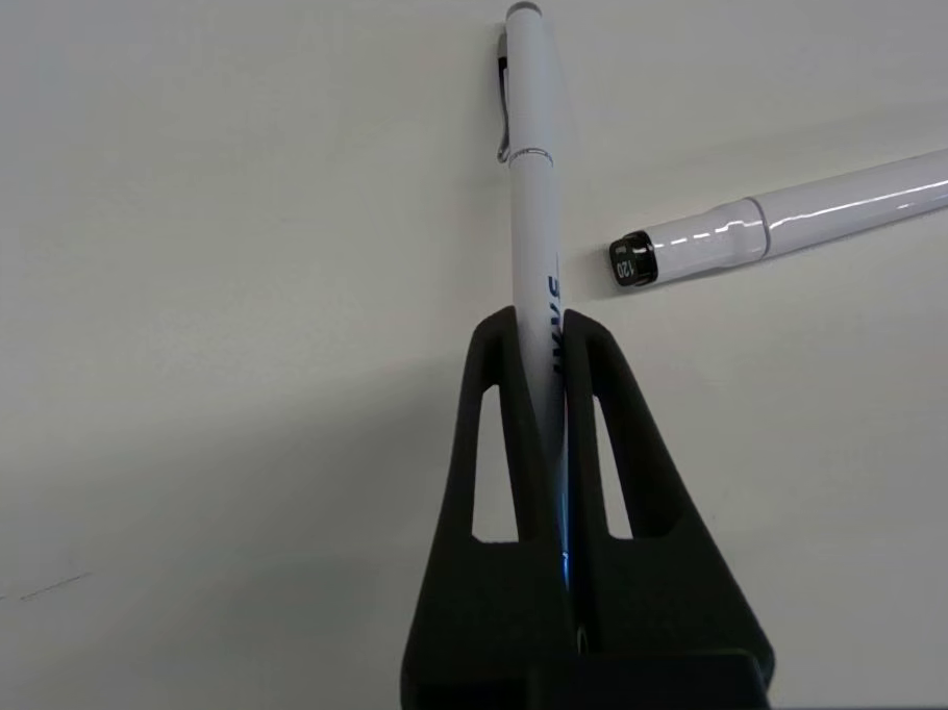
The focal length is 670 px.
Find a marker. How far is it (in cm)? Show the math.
Pixel: (756, 228)
Edges: (831, 178), (846, 234)
Size in the image = sqrt((846 - 831)**2 + (234 - 178)**2) = 58 px
Physical size ~ 1.5 cm
Distance from the camera = focal length * physical size / size in the image = 670 * 1.5 / 58 = 17.3 cm
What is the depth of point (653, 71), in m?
0.177
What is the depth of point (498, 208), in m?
0.161
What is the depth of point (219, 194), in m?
0.142
